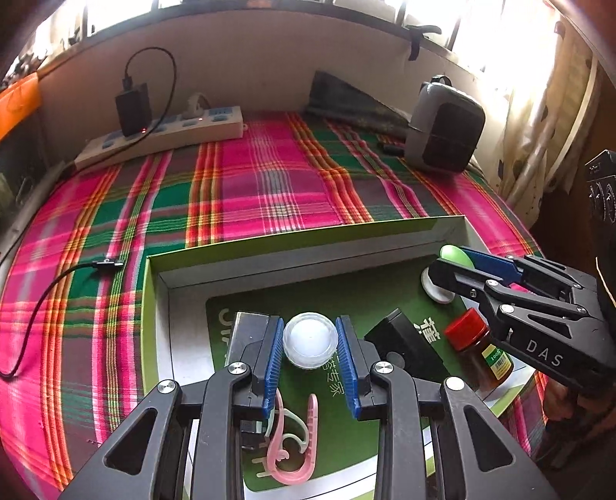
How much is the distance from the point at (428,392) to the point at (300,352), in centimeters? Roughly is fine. About 6 cm
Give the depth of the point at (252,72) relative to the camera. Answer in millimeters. About 280 mm
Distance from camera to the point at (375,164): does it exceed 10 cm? Yes
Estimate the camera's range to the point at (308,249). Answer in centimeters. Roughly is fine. About 15 cm
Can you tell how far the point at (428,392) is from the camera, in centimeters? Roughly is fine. About 6 cm
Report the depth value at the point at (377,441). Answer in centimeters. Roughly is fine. About 10 cm
